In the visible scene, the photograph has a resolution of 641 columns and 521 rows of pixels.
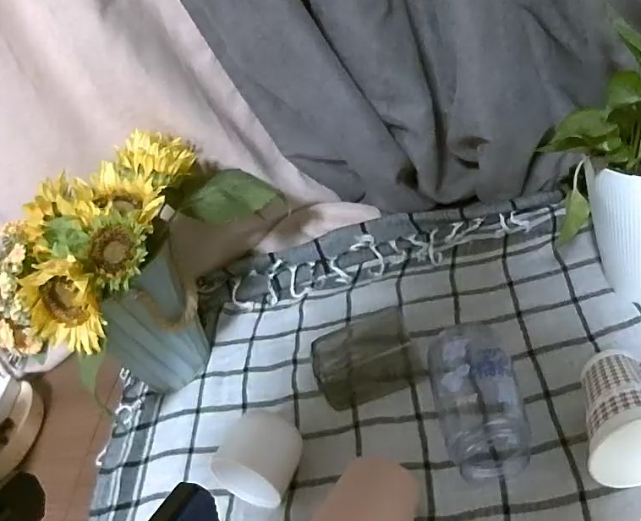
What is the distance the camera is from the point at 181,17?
0.573 m

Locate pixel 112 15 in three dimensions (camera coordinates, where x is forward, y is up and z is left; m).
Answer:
(0.497, 0.270, 0.237)

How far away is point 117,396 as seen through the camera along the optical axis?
64.3 cm

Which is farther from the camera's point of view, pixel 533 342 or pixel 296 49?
pixel 296 49

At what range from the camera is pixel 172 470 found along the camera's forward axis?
492mm

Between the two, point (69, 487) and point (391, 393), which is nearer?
point (391, 393)

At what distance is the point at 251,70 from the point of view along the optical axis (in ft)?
1.824

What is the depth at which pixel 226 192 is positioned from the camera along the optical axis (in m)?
0.561

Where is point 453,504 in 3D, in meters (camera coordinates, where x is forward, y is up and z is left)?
(0.356, -0.185, -0.097)

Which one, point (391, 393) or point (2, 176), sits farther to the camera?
point (2, 176)

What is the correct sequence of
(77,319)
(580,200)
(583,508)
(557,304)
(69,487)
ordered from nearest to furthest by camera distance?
1. (583,508)
2. (580,200)
3. (77,319)
4. (557,304)
5. (69,487)

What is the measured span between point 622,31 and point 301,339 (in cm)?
45.8

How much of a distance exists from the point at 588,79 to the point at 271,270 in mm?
448

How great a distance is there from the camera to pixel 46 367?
780mm

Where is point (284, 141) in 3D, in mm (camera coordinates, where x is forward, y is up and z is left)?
(662, 153, 49)

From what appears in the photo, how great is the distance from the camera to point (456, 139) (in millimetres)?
549

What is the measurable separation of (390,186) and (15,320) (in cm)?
43.6

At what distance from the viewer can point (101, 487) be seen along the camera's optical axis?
509 mm

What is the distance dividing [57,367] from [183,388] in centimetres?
33.0

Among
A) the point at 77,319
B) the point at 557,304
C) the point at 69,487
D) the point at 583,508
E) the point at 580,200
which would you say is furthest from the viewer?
the point at 69,487

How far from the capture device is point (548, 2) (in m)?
0.486

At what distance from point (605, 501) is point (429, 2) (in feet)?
1.555

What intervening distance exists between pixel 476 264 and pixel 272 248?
10.42 inches
